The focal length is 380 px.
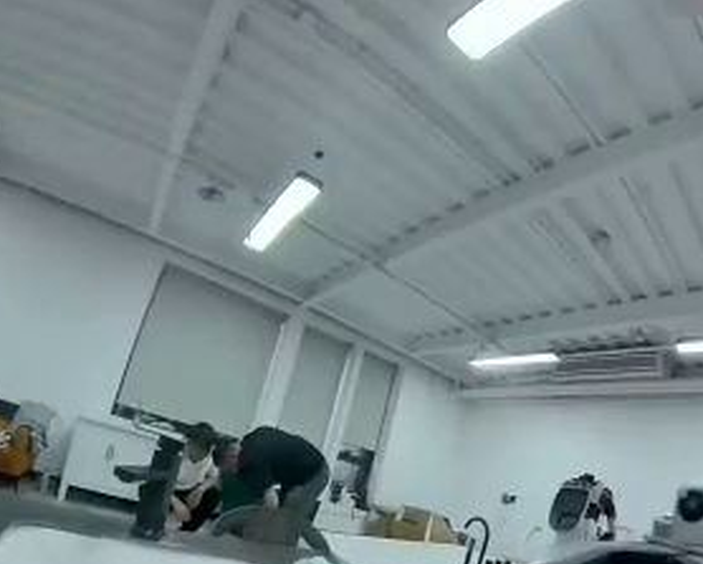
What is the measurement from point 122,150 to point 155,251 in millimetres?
1237

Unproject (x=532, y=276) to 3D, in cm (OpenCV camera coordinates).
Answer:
(159.7, -10.0, 330.0)

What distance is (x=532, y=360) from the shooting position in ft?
13.07

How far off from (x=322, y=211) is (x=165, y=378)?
2.33 meters

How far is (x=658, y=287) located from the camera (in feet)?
9.19

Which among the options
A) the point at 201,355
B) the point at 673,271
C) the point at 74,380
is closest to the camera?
the point at 673,271

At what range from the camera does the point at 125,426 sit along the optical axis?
2.91m

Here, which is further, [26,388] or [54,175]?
[54,175]

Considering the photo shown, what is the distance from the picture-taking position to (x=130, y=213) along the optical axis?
3712mm

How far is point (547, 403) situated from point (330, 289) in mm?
3163

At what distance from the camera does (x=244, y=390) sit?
4.13 m

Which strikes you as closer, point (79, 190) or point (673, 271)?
point (673, 271)

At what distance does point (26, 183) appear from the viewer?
10.655ft

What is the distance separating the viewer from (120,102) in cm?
255.1

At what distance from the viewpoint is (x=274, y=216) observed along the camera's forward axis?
9.516ft

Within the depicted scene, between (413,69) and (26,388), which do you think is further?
(26,388)

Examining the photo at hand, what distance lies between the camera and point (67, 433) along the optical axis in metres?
2.85

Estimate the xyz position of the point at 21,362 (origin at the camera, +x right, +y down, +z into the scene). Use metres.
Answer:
(-3.116, 0.556, 2.917)

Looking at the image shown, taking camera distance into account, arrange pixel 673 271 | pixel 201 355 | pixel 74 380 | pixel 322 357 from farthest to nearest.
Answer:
1. pixel 322 357
2. pixel 201 355
3. pixel 74 380
4. pixel 673 271

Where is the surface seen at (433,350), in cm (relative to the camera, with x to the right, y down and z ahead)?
(104.9, 83.9, 476.3)

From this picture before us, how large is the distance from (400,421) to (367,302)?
1.74 m

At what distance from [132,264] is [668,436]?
6.01 meters

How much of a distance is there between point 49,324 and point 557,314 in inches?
198.33
